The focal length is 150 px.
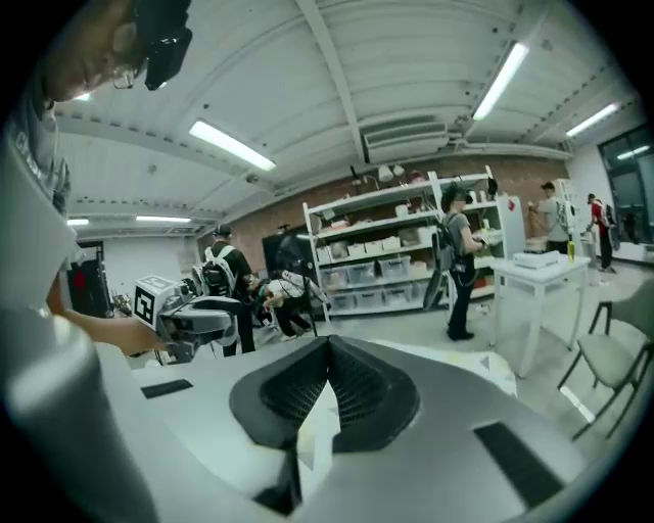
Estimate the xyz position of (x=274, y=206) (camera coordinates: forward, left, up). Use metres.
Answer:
(3.341, 1.243, 1.219)

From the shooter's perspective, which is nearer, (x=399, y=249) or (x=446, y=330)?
(x=446, y=330)

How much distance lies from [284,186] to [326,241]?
1659mm

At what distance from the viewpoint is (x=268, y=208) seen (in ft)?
11.15

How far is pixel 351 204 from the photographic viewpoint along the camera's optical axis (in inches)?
92.95

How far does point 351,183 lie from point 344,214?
0.63m

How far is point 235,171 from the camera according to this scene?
7.127 ft

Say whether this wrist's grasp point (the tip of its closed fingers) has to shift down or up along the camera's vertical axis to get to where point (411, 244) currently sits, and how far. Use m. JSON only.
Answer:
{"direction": "up", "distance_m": 0.268}

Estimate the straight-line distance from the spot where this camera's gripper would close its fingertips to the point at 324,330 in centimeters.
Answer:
234.5

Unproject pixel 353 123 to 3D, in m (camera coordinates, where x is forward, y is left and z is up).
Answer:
(1.553, -0.299, 1.706)

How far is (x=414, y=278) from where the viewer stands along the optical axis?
2015mm

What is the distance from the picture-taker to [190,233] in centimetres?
395.3

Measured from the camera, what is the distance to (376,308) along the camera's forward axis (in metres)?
2.22

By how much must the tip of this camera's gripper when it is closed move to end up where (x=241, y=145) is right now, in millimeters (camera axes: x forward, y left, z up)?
(1258, 963, 1330)

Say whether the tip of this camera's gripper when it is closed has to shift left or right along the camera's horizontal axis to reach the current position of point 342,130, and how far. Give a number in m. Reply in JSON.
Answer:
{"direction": "right", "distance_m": 0.183}

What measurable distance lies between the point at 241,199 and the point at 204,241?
2.26 metres

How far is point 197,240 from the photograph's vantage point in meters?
4.40

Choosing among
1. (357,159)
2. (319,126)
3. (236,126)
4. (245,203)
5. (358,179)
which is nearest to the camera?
(236,126)

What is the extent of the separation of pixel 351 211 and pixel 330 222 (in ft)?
1.41

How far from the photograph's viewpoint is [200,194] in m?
2.58

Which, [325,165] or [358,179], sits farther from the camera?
[325,165]

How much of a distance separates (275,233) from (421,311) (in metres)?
3.23

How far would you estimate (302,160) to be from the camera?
2.54 metres

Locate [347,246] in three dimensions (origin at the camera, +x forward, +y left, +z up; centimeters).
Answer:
(229.0, -28.2, 20.2)

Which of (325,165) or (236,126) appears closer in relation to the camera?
(236,126)

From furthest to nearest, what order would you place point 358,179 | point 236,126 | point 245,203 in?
point 245,203 → point 358,179 → point 236,126

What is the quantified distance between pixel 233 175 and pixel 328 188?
174.3cm
